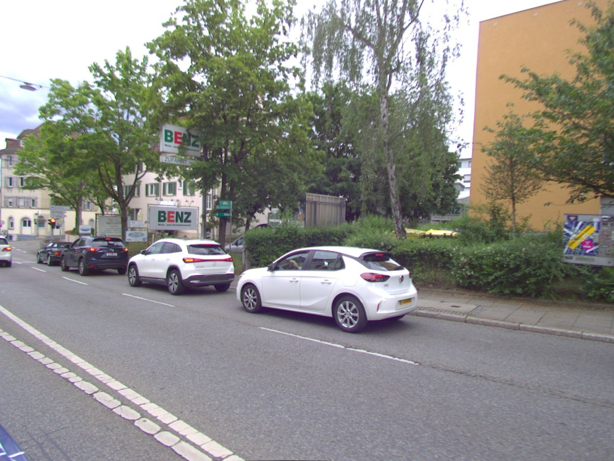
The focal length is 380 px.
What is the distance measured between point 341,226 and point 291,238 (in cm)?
432

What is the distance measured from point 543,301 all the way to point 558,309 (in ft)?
2.47

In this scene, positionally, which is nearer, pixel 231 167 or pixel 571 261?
pixel 571 261

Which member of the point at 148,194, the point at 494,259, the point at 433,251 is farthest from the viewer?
the point at 148,194

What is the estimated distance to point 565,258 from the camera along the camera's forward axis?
832 centimetres

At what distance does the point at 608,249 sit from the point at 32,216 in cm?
6890

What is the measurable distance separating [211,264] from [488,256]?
719 centimetres

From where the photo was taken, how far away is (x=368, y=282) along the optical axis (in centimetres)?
635

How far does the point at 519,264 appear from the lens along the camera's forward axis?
8779mm

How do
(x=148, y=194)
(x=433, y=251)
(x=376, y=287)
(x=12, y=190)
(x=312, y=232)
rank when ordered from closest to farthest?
(x=376, y=287)
(x=433, y=251)
(x=312, y=232)
(x=148, y=194)
(x=12, y=190)

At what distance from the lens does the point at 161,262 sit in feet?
36.7

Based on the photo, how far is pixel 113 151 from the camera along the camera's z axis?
70.1 ft

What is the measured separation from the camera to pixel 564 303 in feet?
27.4

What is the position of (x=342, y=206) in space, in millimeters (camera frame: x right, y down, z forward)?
(2136, -1392, 23079)

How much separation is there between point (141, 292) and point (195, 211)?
23.8 metres

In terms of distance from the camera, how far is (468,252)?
374 inches

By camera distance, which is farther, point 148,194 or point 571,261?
point 148,194

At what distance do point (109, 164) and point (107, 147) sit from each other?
2.83 m

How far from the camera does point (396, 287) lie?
6657 millimetres

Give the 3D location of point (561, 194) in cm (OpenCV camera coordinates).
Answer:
(1268, -176, 1976)

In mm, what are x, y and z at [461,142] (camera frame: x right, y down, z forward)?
(4044, -2241, 10262)

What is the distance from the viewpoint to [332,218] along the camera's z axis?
22.1m

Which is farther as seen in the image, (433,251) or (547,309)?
(433,251)
